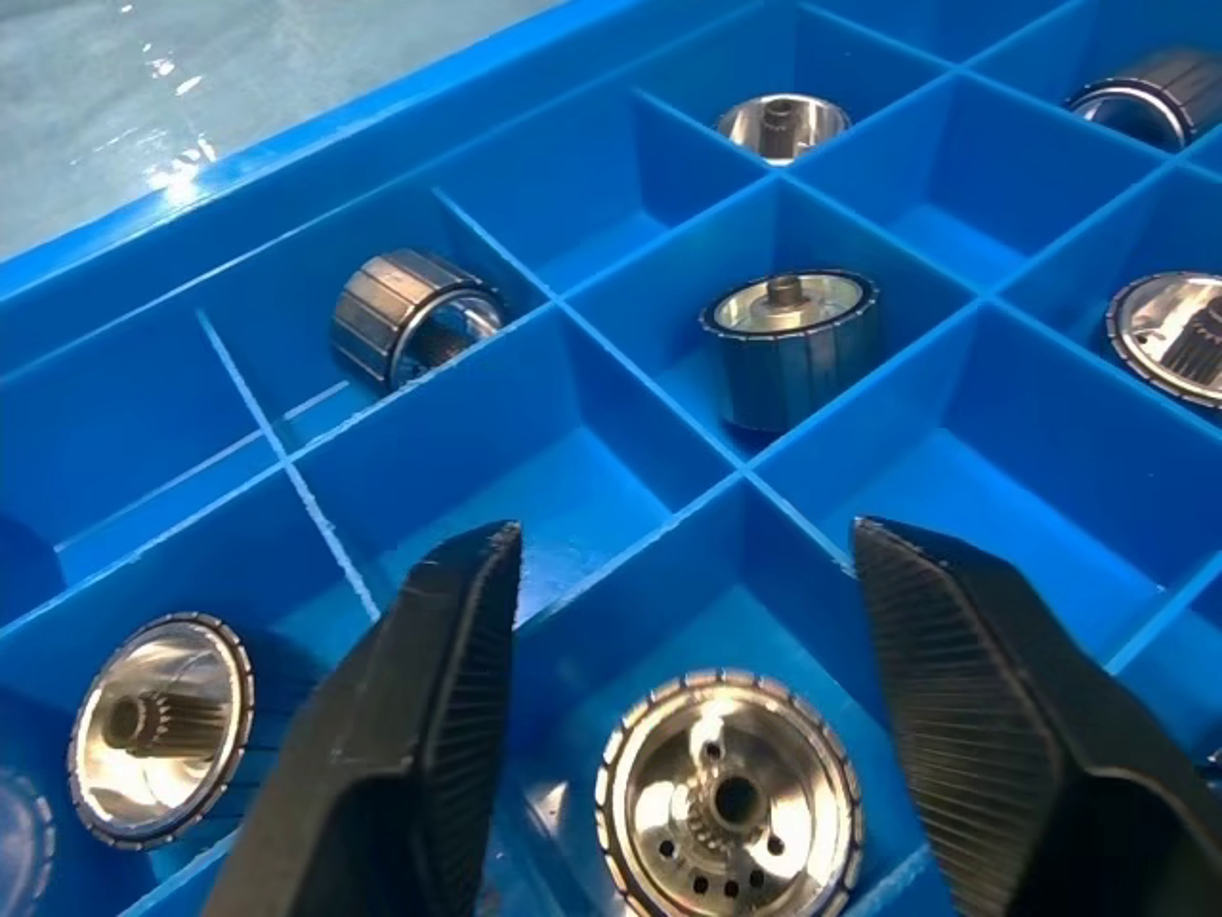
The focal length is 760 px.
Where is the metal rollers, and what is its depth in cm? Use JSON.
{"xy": [728, 801], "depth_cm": 11.0}
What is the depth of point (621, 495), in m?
0.16
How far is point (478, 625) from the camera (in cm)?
7.6
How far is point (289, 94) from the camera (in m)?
0.30
